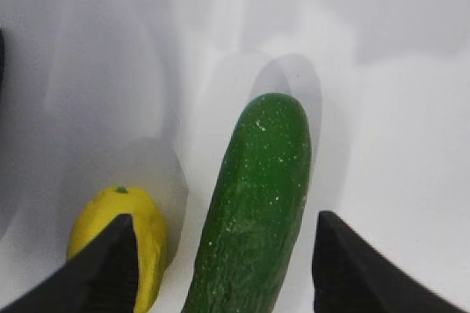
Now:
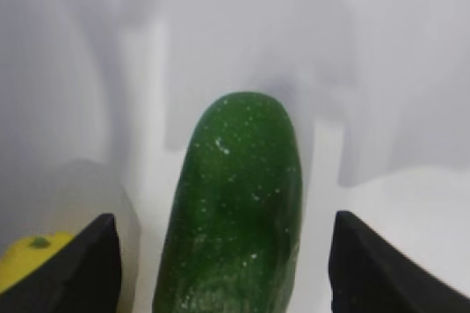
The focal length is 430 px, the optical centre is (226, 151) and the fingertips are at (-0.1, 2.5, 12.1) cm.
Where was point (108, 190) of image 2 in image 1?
[165, 158]
